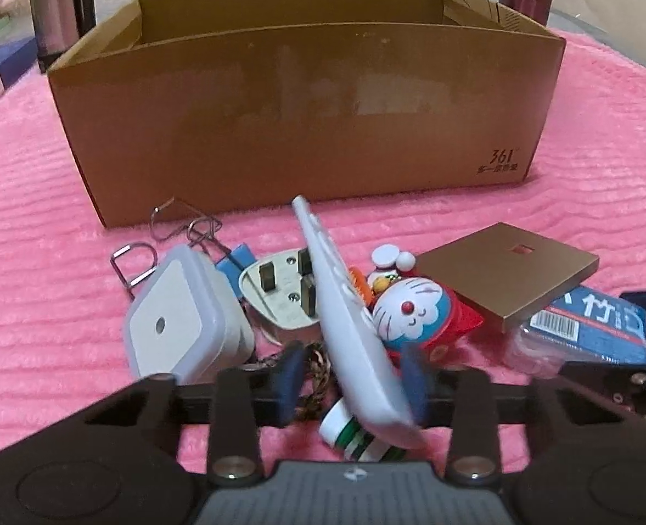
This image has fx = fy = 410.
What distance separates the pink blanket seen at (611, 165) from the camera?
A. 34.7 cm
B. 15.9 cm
A.
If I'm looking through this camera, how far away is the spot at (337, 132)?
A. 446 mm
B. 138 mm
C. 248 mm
C.
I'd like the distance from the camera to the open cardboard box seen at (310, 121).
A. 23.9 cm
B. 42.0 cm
A.
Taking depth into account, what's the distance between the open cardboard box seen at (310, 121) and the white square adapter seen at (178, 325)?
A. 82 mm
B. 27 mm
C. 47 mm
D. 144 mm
D.
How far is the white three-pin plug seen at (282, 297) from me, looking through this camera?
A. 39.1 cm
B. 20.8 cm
B.
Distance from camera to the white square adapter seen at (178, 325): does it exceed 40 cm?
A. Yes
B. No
B.
